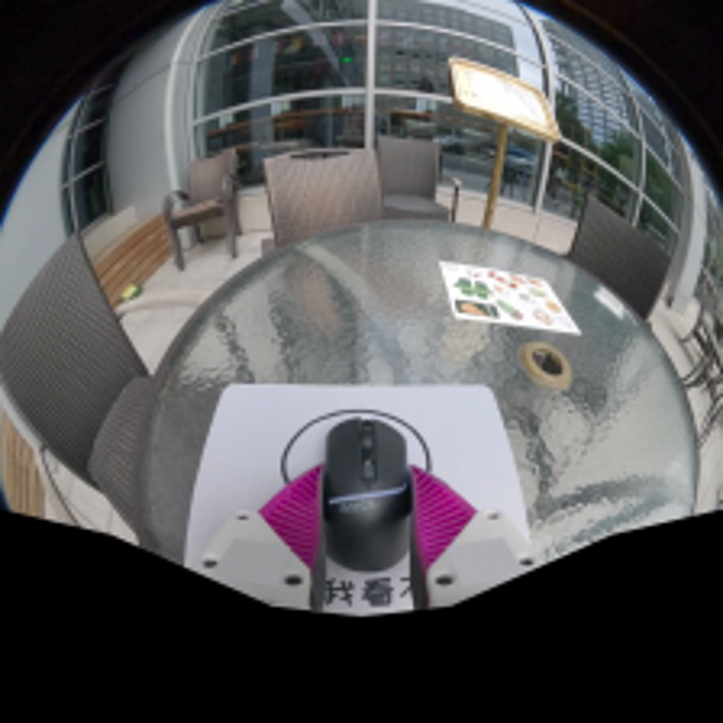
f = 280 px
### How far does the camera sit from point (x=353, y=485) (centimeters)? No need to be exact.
14 centimetres

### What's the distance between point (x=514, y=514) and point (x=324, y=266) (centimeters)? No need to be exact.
41 centimetres

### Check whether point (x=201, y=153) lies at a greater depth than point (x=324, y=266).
yes

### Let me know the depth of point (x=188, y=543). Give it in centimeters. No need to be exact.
15 centimetres

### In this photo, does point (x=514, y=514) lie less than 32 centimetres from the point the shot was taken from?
yes

